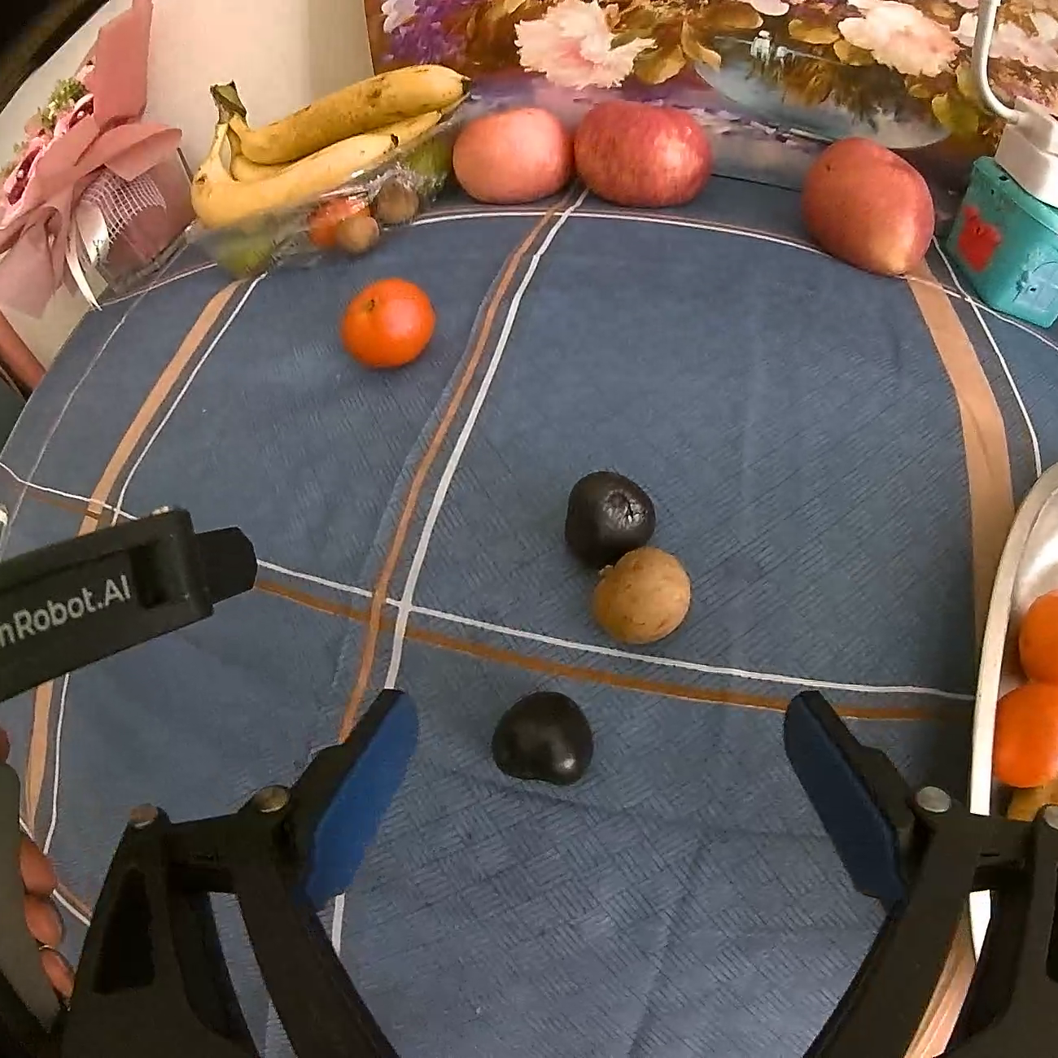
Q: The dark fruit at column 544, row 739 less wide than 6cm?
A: yes
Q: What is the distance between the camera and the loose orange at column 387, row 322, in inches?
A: 6.5in
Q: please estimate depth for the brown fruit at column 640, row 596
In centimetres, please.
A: 12.4cm
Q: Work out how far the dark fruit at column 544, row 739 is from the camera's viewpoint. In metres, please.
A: 0.115m
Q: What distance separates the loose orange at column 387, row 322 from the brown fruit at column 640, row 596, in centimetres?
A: 14.2cm
